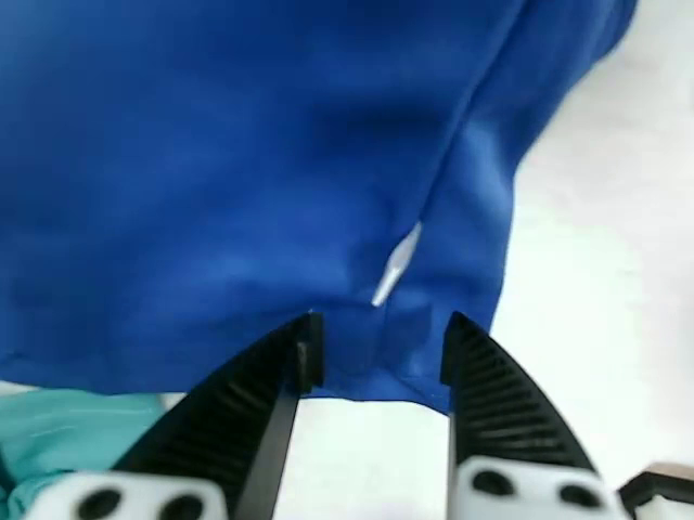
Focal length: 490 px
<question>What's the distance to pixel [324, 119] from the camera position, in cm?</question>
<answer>12.6 cm</answer>
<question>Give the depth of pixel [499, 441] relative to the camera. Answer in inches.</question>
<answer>3.4 in</answer>
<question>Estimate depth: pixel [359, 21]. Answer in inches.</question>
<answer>4.6 in</answer>
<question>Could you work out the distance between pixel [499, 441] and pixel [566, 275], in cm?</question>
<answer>7.3 cm</answer>
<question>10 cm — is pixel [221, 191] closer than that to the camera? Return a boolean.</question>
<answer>false</answer>
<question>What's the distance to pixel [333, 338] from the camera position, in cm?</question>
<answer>14.9 cm</answer>
